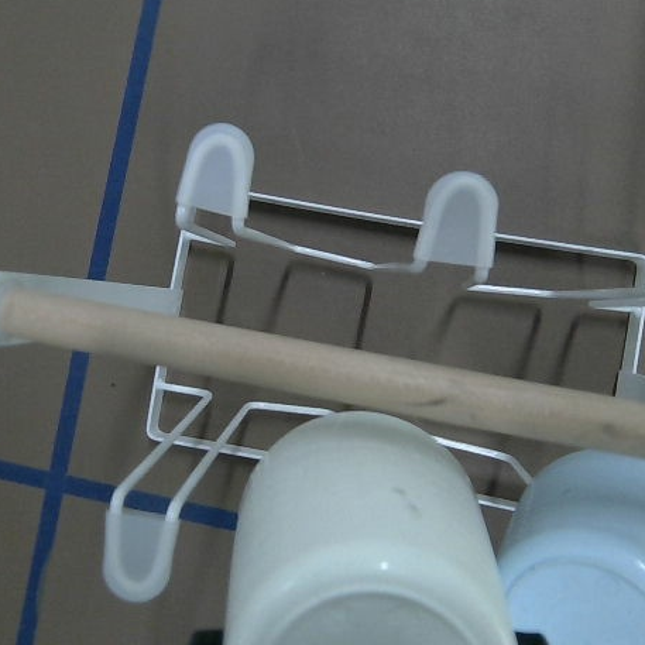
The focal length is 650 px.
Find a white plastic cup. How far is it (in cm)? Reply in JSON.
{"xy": [363, 546], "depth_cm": 12.9}
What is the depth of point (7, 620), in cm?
34.7
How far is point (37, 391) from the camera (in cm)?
34.9
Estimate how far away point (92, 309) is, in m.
0.170
